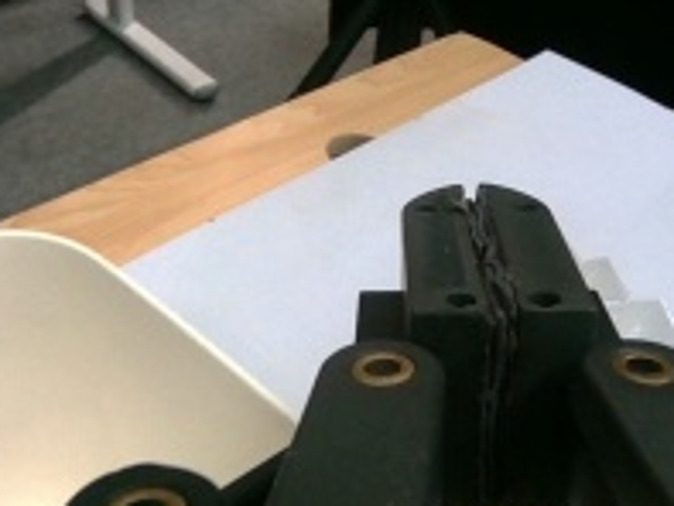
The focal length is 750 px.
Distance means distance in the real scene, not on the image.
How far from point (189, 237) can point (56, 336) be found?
0.669 feet

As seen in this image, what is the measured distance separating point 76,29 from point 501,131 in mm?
1587

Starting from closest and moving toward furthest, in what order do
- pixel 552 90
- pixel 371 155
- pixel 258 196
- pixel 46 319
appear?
pixel 46 319
pixel 258 196
pixel 371 155
pixel 552 90

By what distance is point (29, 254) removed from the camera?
23.5 centimetres

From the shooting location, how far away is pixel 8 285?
0.240 m

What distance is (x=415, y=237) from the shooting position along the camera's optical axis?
9.7cm

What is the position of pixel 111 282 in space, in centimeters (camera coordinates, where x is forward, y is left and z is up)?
(22.6, 6.6, -0.8)

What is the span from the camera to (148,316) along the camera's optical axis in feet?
0.724

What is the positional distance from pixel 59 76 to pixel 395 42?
0.768m

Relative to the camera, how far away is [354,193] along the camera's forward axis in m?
0.504

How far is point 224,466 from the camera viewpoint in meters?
0.229

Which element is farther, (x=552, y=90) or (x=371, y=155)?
(x=552, y=90)

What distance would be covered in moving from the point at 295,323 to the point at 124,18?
161.6 centimetres

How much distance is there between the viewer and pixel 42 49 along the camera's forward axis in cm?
179.9

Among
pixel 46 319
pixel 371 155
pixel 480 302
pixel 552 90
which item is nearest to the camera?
pixel 480 302

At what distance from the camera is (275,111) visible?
0.605 meters

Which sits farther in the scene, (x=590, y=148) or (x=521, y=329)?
(x=590, y=148)

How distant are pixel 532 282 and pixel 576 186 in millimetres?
481

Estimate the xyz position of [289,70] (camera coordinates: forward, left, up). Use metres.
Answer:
(1.854, 0.116, 0.457)

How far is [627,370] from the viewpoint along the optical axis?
0.239ft

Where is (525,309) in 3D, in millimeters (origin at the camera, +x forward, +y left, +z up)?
(78, -20, -6)

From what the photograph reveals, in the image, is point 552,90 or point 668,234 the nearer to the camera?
point 668,234

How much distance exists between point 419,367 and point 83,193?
471mm
